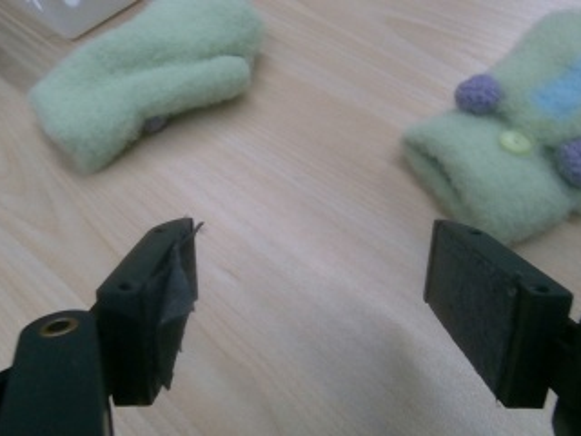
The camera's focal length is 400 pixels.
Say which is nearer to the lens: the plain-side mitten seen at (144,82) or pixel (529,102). pixel (529,102)
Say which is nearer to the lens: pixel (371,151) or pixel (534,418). pixel (534,418)
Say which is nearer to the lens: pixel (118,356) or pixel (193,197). pixel (118,356)
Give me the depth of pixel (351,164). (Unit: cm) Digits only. 16.7
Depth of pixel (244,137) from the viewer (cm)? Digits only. 17.9
